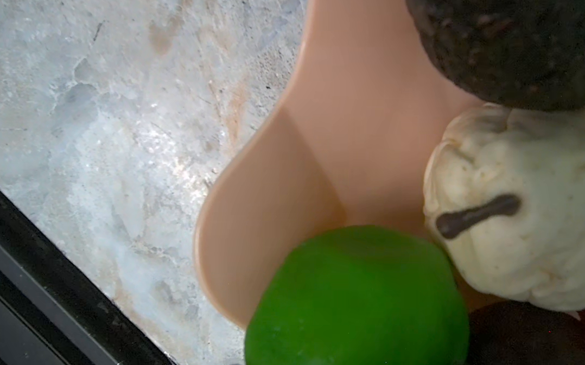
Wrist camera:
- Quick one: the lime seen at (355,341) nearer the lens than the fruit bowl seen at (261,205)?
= yes
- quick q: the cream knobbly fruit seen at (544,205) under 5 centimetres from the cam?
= no
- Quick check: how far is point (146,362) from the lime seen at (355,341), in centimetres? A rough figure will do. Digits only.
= 14
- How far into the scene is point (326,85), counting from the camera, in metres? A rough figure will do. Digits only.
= 0.11
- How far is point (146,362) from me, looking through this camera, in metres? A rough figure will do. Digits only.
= 0.19
